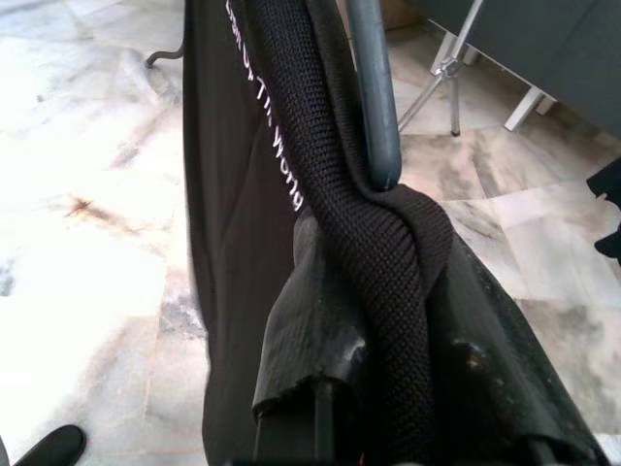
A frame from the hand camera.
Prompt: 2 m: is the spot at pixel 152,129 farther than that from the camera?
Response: No.

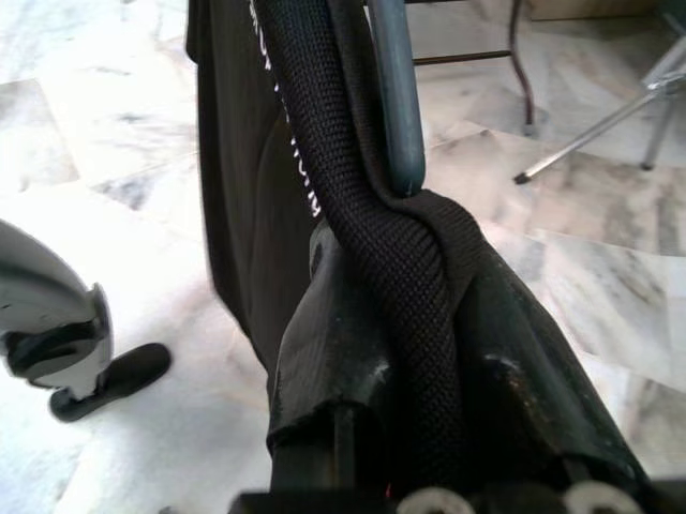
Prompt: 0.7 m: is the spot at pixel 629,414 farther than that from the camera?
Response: Yes.

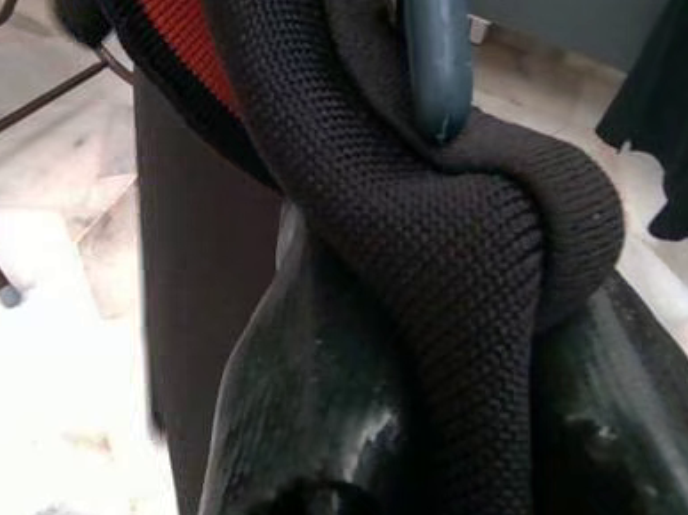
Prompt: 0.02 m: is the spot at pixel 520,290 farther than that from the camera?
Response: Yes.

